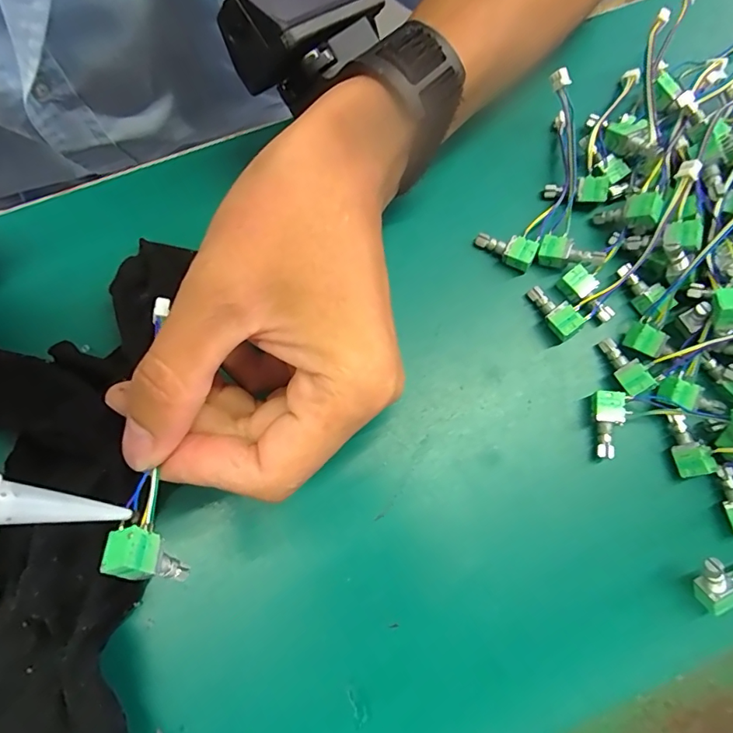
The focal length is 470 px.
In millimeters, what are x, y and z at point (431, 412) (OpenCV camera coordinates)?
(29, 21, 211)

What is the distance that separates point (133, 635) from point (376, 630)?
98 mm

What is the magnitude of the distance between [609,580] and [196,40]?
325mm

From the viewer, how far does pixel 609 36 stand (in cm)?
26.2

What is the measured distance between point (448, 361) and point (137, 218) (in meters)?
0.179

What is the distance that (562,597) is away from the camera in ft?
0.622

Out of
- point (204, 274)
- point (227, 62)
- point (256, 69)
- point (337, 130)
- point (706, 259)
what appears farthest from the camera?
point (227, 62)

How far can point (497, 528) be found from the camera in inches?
7.72

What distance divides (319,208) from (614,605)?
192 millimetres

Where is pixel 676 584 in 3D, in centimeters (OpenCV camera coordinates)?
(12.8, 9.0, 19.2)

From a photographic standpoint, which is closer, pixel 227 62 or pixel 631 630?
pixel 631 630

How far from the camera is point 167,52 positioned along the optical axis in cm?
24.4

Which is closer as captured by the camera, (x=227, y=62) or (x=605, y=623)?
(x=605, y=623)

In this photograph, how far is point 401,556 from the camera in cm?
19.5

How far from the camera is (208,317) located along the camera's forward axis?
14.0 cm

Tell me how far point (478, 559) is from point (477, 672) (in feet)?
0.135

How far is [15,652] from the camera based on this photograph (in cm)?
17.1

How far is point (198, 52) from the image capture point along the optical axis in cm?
25.3

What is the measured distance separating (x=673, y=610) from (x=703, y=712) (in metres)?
0.036

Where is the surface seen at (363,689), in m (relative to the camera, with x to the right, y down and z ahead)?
(-0.001, 0.127, 0.183)

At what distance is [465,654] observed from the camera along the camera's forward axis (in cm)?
18.3

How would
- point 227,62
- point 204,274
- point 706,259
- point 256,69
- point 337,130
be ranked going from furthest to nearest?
point 227,62 → point 706,259 → point 256,69 → point 337,130 → point 204,274

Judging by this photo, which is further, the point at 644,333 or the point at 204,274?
the point at 644,333
